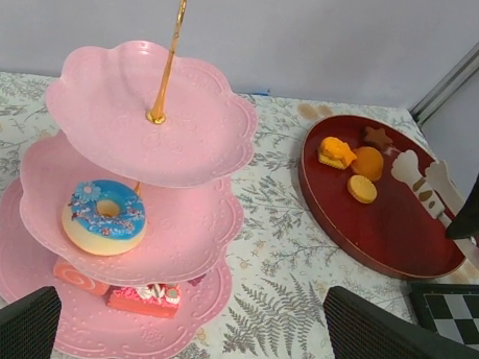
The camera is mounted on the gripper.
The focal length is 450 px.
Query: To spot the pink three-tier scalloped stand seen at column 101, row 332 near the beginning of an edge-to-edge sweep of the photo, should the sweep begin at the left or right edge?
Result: left
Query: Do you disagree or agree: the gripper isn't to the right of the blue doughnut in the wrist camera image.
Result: disagree
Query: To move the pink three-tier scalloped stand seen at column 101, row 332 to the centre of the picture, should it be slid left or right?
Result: right
